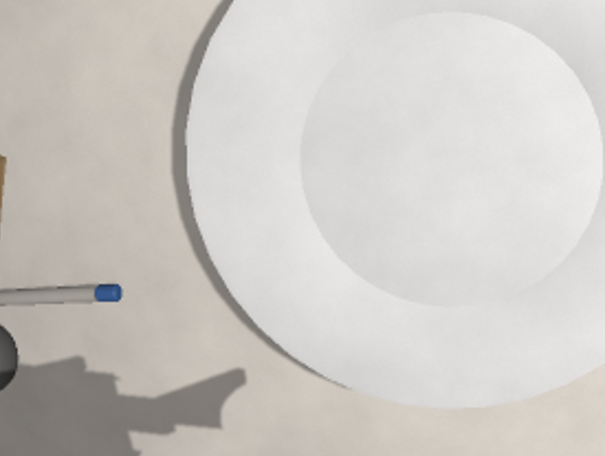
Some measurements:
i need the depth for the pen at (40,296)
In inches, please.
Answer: 12.7 in
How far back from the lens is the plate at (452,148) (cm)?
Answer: 25.3 cm
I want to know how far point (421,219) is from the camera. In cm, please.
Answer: 26.5 cm
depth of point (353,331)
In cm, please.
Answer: 28.3 cm
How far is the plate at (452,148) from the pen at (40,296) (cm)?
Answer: 22.6 cm
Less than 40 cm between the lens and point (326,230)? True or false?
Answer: True
